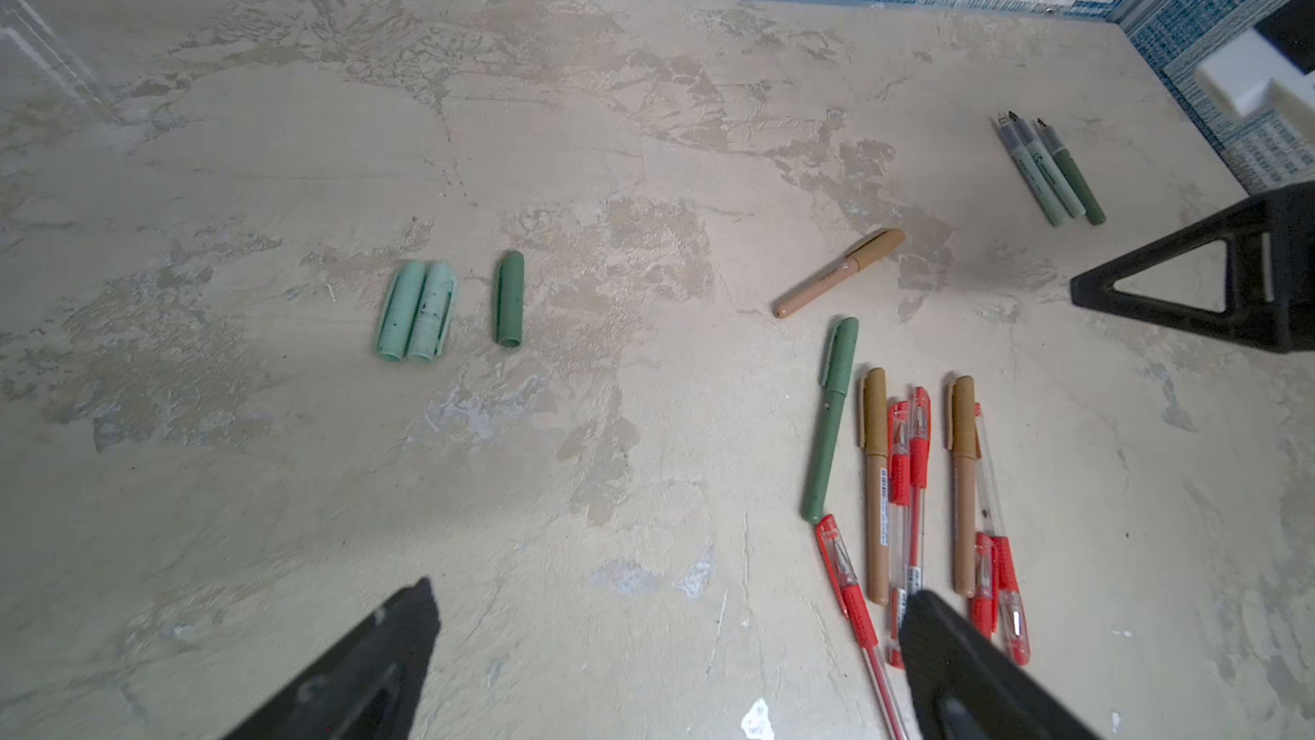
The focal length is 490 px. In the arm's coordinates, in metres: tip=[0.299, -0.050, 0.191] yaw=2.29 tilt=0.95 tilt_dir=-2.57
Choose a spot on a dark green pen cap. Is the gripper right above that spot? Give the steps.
Dark green pen cap: pixel (836, 380)
Where the gripper would land: (591, 613)
Offset right in the image ≈ 0.152 m
Offset up in the image ≈ 0.126 m
Image right, in the arm's axes = (cos(yaw), sin(yaw)) = (cos(2.29), sin(2.29)) = (-0.659, 0.752)
Image up, in the arm's axes = (-sin(yaw), cos(yaw)) = (-0.752, -0.659)
Move = offset right × image right + offset up × image up = 0.152 × (-0.659, 0.752) + 0.126 × (-0.752, -0.659) = (-0.195, 0.031) m
Target = tip + move = (0.299, -0.050) + (-0.195, 0.031) = (0.104, -0.019) m
Distance to move = √((-0.195)² + 0.031²) = 0.197 m
Lined up (within 0.02 m)? 0.197 ≥ 0.02, so no
